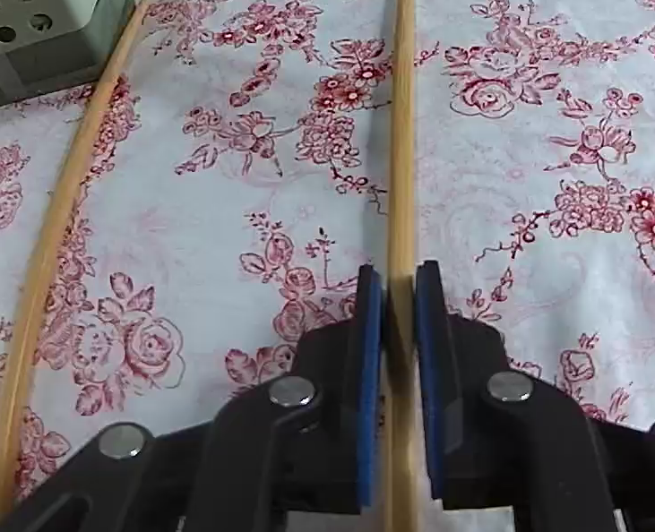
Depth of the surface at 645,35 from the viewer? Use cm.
16.3 centimeters

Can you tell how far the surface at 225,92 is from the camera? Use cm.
17.9 centimeters

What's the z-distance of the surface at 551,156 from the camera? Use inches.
5.8 inches

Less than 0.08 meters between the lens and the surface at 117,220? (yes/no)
no

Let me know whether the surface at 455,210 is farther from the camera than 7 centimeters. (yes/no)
yes

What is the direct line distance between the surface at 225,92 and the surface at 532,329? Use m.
0.124 meters

